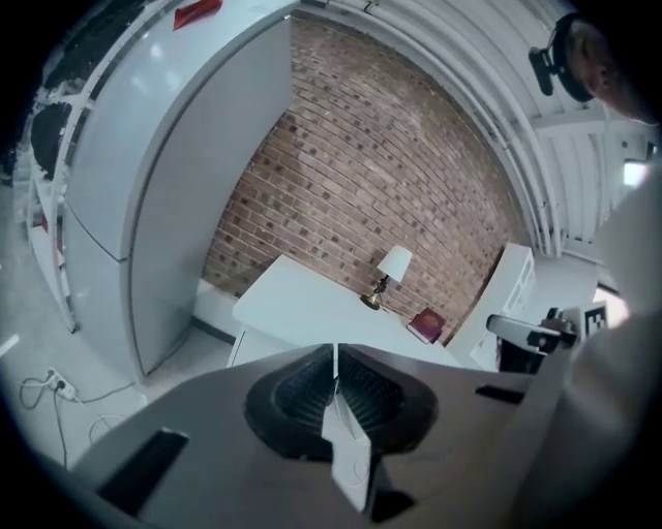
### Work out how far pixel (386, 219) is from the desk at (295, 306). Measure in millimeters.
729 mm

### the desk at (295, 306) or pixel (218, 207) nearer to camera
the desk at (295, 306)

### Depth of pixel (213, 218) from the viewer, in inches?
24.2 in

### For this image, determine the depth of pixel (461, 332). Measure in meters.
1.178 m

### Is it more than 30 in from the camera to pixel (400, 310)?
yes

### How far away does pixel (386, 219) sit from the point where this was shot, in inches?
34.8 in

